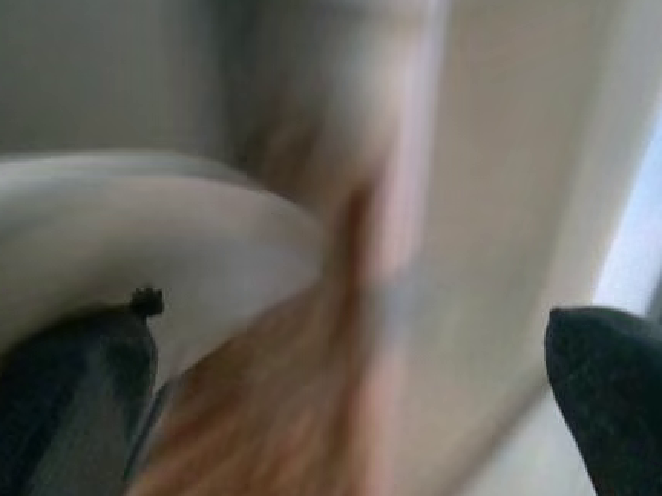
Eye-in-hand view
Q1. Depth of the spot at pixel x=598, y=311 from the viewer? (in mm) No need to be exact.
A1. roughly 93 mm

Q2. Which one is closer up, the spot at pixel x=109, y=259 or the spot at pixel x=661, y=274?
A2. the spot at pixel x=109, y=259

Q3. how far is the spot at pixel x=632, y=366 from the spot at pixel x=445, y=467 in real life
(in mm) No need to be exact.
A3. roughly 772 mm

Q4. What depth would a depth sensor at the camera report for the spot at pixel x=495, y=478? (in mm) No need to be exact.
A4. roughly 932 mm

